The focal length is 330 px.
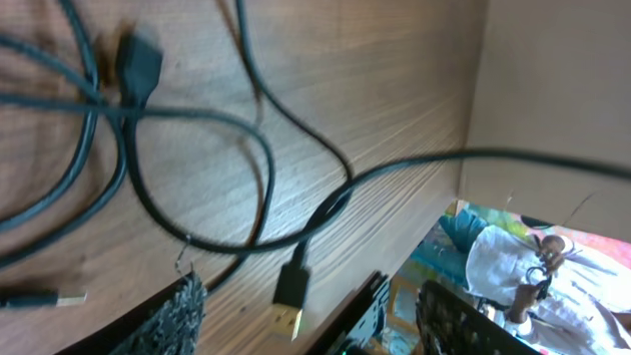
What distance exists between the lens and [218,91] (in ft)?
0.705

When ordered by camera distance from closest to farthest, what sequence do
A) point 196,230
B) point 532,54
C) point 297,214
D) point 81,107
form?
1. point 81,107
2. point 196,230
3. point 297,214
4. point 532,54

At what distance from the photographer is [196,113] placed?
207 mm

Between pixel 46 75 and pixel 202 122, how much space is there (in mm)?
83

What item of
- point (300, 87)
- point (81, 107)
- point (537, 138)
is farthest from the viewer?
point (537, 138)

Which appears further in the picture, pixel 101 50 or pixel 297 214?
pixel 297 214

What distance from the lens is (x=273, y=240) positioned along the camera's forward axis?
0.297 metres

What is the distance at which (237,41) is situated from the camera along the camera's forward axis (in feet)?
0.709

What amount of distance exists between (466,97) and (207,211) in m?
0.568

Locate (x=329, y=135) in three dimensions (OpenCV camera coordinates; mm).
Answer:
(13, -41, 321)

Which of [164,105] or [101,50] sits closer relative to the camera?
[101,50]

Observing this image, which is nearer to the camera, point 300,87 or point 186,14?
point 186,14

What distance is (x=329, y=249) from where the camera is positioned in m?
0.377

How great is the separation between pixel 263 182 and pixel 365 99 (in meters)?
0.156

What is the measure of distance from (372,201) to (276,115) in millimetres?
216

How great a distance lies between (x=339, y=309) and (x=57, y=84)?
39.6 cm

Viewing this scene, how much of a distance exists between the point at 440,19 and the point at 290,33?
0.974 feet

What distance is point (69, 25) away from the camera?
147 millimetres

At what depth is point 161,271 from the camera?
0.710ft

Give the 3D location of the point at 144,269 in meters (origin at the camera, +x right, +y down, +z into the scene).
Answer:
(-0.109, 0.059, 0.207)

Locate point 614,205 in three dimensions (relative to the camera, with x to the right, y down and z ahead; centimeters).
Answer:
(54.1, 5.0, 58.2)

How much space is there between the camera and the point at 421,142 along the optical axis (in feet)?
1.679

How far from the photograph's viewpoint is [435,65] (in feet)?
1.558
